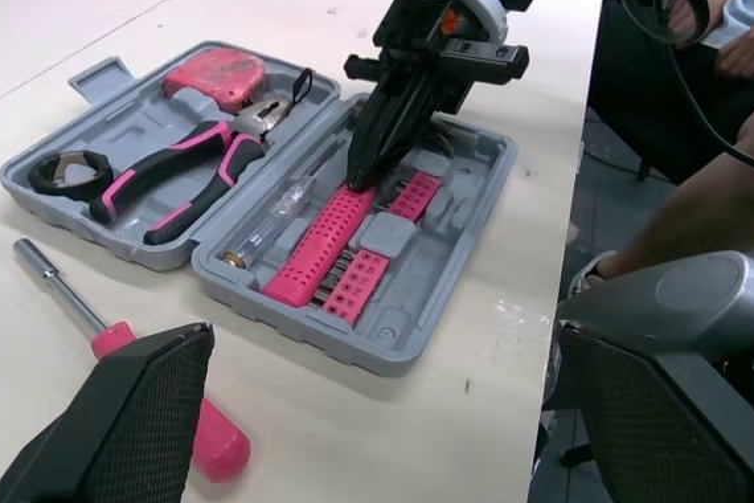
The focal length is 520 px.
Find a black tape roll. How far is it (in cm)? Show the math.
Location: (46, 176)
Edges: (28, 176), (113, 176)
Size in the image = 113 - 28 = 85 px
Actual size ≈ 4.4 cm
Depth = focal length × actual size / size in the image = 520 × 4.4 / 85 = 26.9 cm
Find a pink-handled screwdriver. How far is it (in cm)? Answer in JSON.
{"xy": [222, 445], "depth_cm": 18.7}
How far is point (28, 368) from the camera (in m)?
0.227
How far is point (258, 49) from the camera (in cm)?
43.6
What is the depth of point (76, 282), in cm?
25.8
